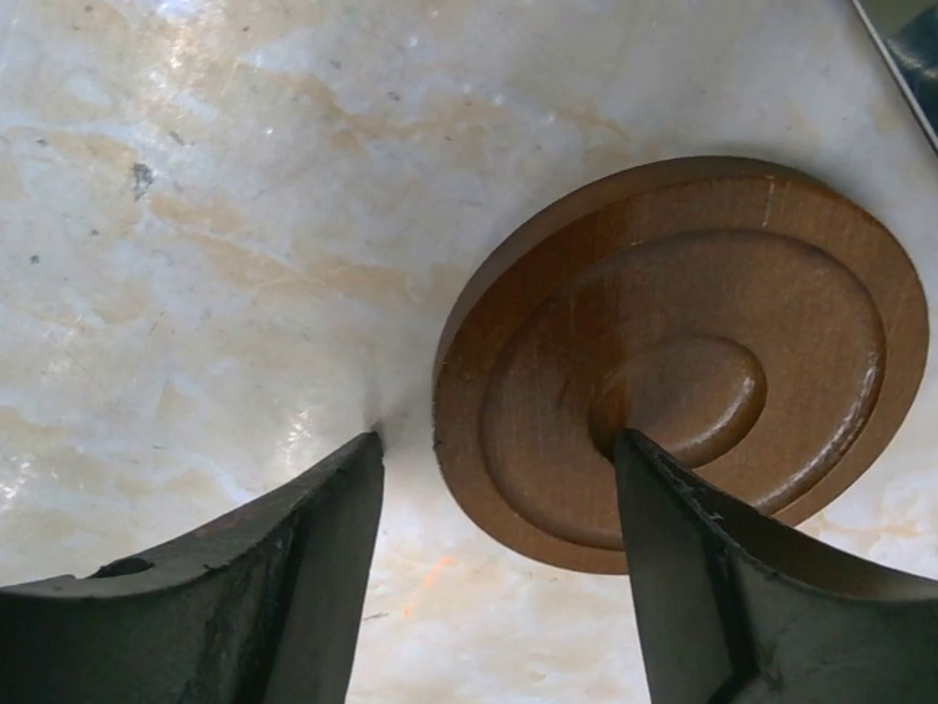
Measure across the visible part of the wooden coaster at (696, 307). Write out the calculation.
True size ~ 10.6 cm
Edges: (435, 426), (921, 286)
Apparent size = sqrt((921 - 435)**2 + (426 - 286)**2) = 506 px
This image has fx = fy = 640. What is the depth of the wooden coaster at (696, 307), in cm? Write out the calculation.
Depth = focal length * true size / apparent size = 640 * 10.6 / 506 = 13.4 cm
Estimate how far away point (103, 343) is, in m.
0.127
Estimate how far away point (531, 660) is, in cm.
21.2
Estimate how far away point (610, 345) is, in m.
0.132
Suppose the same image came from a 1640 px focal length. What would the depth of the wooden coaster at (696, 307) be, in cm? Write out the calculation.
Depth = focal length * true size / apparent size = 1640 * 10.6 / 506 = 34.4 cm
